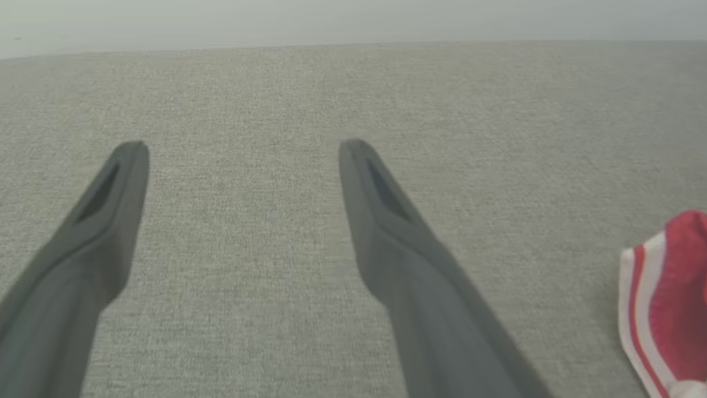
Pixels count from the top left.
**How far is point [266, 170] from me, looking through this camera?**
approximately 11.0 in

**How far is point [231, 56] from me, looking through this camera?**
approximately 16.4 in

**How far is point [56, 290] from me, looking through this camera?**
approximately 2.6 in

